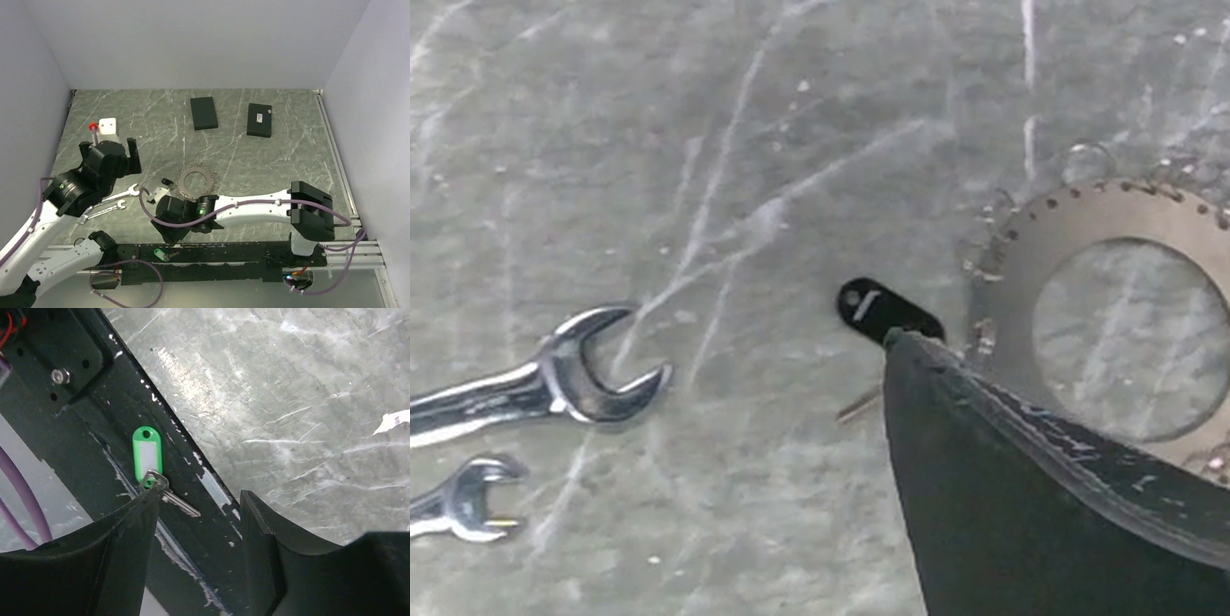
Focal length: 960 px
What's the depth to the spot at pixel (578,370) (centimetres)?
38.5 centimeters
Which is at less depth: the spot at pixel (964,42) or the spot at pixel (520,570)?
the spot at pixel (520,570)
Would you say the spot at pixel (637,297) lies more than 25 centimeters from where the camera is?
yep
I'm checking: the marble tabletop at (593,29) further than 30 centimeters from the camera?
yep
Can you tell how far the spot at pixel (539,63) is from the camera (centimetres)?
40.0 centimeters
